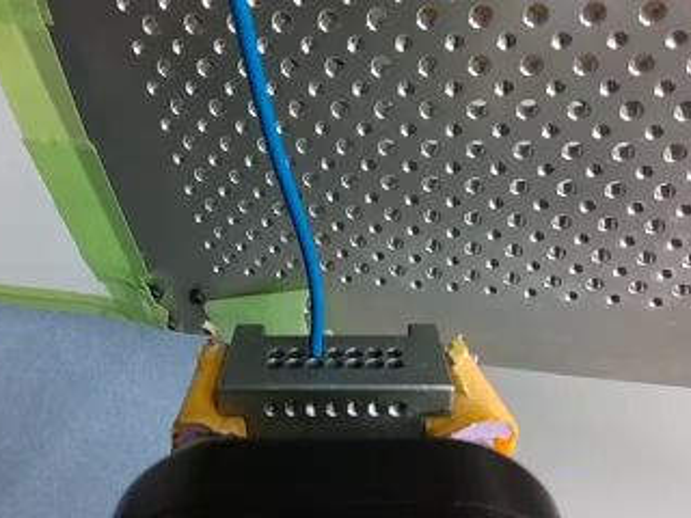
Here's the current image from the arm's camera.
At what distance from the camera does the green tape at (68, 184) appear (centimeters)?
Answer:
about 36.8 cm
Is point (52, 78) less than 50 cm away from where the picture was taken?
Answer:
yes
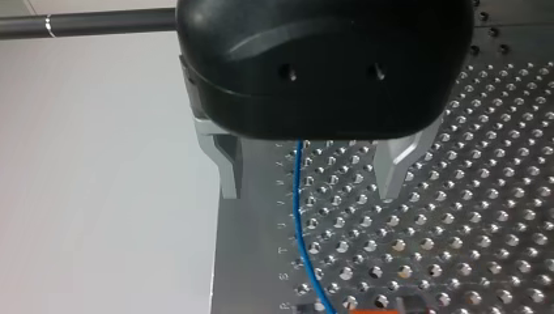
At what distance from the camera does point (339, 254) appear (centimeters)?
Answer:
about 28.2 cm
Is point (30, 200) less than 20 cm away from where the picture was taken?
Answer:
no
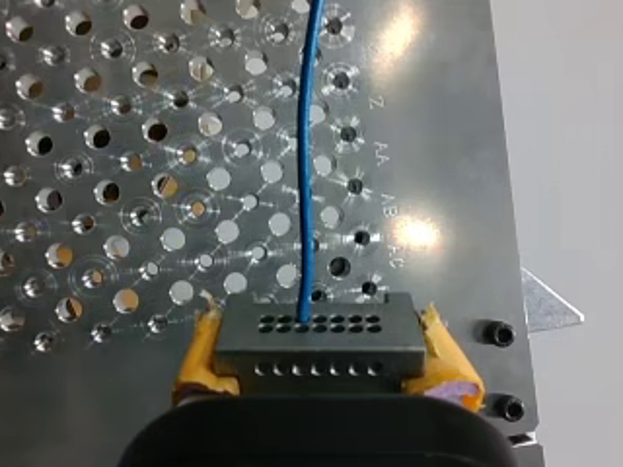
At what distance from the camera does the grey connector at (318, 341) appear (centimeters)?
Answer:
about 10.9 cm
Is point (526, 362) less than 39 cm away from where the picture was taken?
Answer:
yes
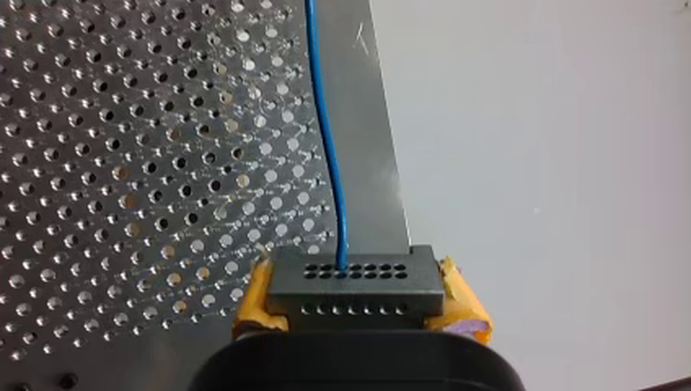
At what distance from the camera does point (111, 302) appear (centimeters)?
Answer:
about 34.0 cm
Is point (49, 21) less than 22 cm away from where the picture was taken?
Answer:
no
